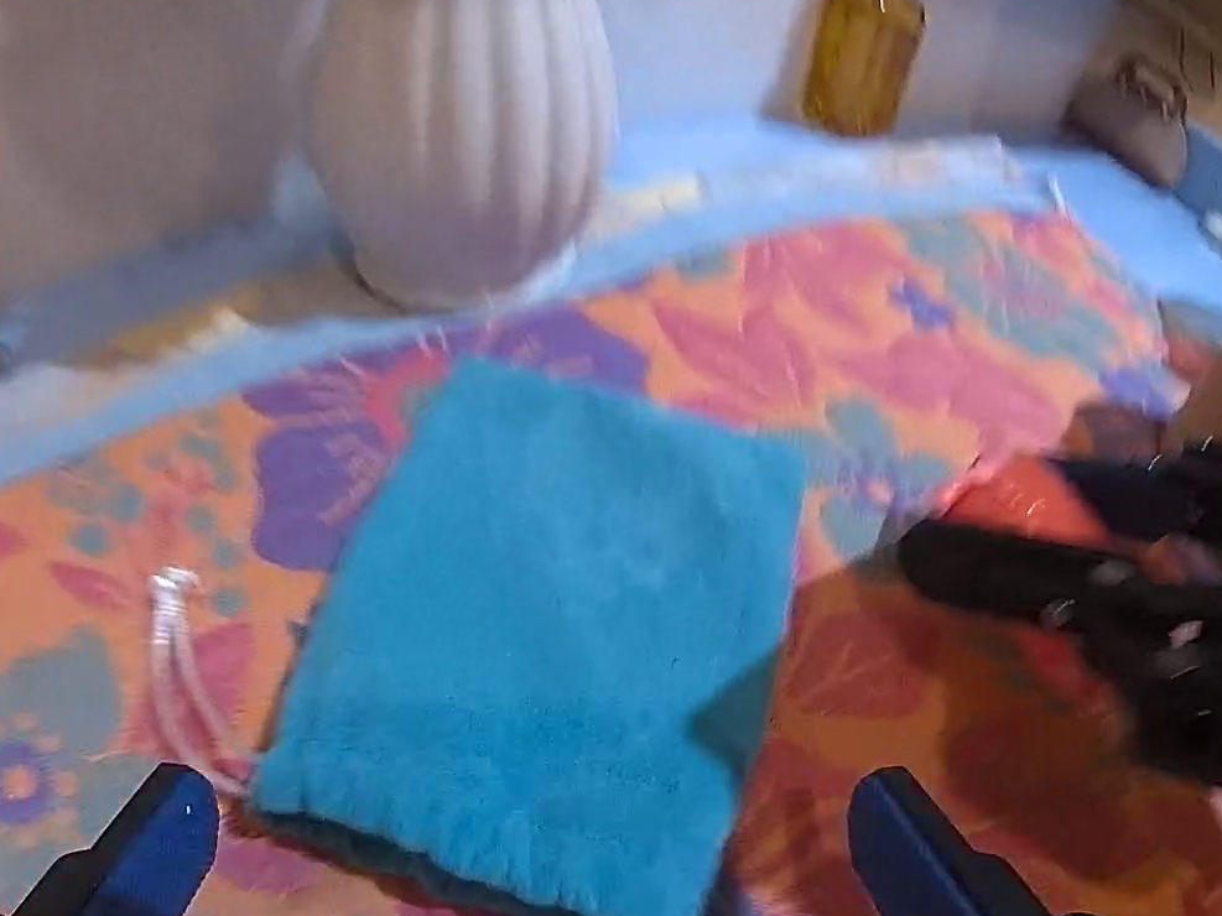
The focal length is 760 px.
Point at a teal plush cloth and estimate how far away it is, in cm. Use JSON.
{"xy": [524, 711], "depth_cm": 14.1}
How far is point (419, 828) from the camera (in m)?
0.125
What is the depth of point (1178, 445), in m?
0.202
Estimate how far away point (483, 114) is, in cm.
16.8
